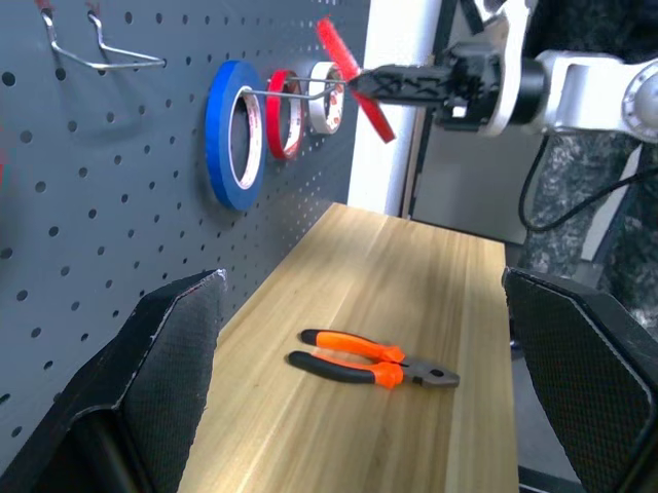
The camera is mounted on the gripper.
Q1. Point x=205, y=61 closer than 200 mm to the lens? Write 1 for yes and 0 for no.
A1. 0

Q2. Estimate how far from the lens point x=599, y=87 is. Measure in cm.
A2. ~29.3 cm

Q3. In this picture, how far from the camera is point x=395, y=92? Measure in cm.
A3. ~30.9 cm

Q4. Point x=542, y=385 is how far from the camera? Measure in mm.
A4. ~84 mm

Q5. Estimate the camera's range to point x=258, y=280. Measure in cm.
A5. ~46.7 cm

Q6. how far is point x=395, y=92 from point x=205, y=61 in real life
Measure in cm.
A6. ~14.1 cm

